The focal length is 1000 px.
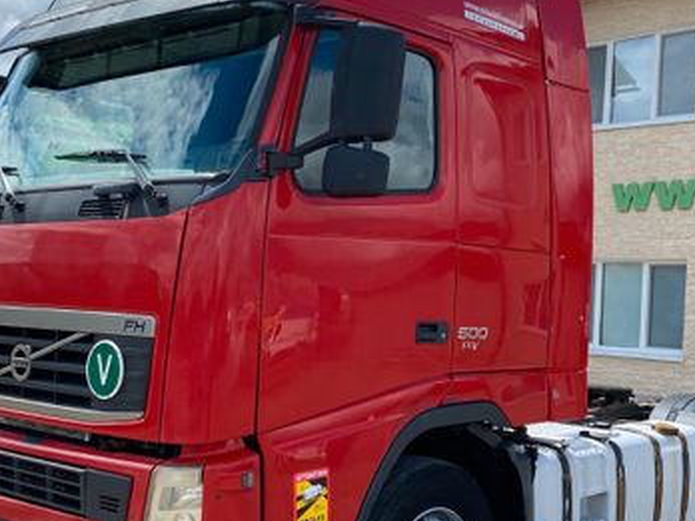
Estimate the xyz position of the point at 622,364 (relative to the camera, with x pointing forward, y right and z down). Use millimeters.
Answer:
(13362, 3757, 1421)

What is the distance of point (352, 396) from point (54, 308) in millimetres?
1182

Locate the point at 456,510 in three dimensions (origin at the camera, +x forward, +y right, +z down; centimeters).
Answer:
(444, 49, 112)

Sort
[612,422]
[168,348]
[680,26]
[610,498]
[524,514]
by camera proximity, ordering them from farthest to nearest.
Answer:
1. [680,26]
2. [612,422]
3. [610,498]
4. [524,514]
5. [168,348]

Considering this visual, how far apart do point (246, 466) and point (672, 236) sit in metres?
10.4

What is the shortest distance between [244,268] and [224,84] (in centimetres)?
74

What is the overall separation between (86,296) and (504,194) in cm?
198

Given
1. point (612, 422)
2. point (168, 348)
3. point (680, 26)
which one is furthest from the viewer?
point (680, 26)

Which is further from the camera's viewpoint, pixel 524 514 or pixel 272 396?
pixel 524 514

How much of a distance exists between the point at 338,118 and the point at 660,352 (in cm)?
1034

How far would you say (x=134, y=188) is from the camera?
12.2 ft

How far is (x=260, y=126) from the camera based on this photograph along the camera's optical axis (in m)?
3.66

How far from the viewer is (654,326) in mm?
13190

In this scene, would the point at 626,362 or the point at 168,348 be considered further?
the point at 626,362

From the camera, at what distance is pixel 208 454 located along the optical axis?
3.54m

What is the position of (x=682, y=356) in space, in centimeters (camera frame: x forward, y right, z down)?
(1261, 434, 124)

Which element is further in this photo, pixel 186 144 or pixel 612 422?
pixel 612 422

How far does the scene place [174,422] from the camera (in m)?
3.48

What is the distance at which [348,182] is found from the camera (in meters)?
3.79

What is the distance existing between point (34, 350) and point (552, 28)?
3.03 metres

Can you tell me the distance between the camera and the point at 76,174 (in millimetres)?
4023

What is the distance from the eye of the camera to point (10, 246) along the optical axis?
4120 mm

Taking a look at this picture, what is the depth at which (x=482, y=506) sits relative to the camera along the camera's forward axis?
4.59m
